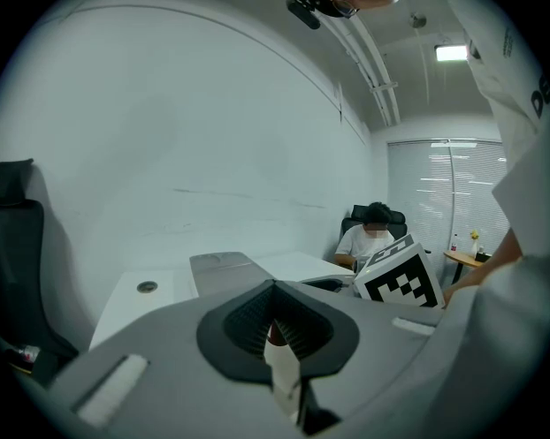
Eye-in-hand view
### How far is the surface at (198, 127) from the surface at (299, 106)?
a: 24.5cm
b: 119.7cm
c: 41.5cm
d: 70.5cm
d

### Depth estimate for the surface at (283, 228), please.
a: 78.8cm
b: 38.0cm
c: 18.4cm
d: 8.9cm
a

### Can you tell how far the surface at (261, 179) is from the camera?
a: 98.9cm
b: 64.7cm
b

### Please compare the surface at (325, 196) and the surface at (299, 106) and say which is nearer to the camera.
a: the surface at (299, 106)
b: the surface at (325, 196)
a

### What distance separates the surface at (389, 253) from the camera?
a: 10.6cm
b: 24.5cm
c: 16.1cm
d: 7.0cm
a

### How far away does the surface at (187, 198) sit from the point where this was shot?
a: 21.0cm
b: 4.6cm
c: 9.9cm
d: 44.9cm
d

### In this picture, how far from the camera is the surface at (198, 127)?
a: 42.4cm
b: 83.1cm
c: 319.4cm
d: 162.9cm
a

